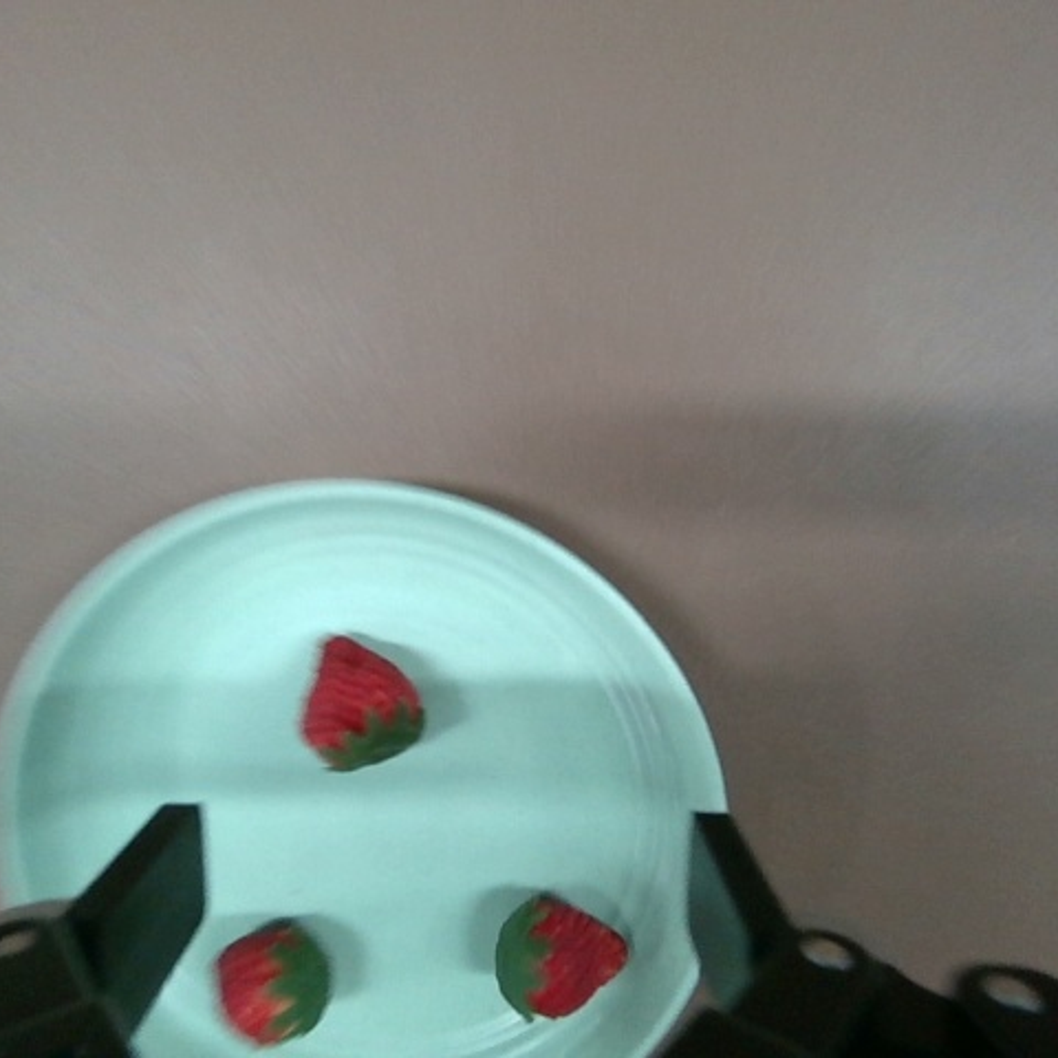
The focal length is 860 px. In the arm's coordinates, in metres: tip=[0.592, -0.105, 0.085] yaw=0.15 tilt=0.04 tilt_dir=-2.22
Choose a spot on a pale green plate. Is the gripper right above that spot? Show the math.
Pale green plate: pixel (516, 664)
Spot straight below the gripper: (473, 723)
Gap right in the picture ~ 0.013 m
Gap up in the picture ~ 0.017 m
Picture right, in the arm's axes = (cos(yaw), sin(yaw)) = (cos(0.15), sin(0.15)) = (0.989, 0.149)
Picture up, in the arm's axes = (-sin(yaw), cos(yaw)) = (-0.149, 0.989)
Move = gap right * picture right + gap up * picture up = 0.013 * (0.989, 0.149) + 0.017 * (-0.149, 0.989) = (0.010, 0.019) m
Goal = tip + move = (0.592, -0.105) + (0.010, 0.019) = (0.602, -0.086) m
Distance to move = sqrt(0.010**2 + 0.019**2) = 0.021 m
Lined up (within 0.02 m)? 0.021 >= 0.02, so no
